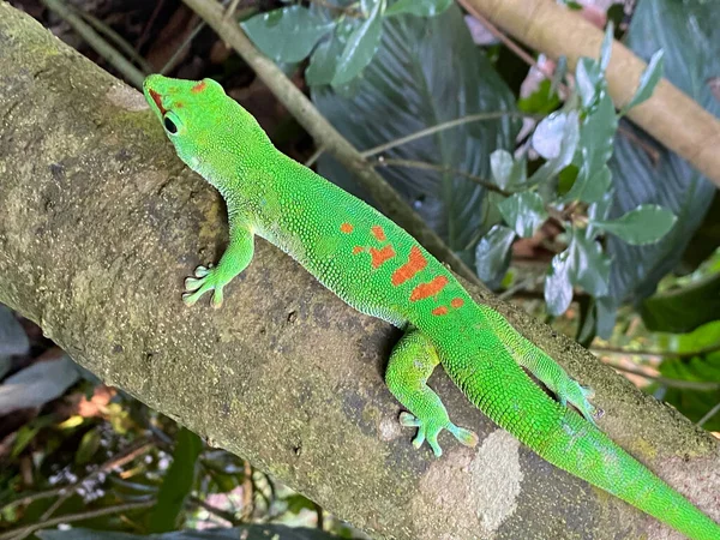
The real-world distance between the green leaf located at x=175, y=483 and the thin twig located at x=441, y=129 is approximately 17 centimetres.
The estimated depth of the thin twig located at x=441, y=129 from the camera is 30 centimetres.
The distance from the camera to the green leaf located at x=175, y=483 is 32 centimetres.
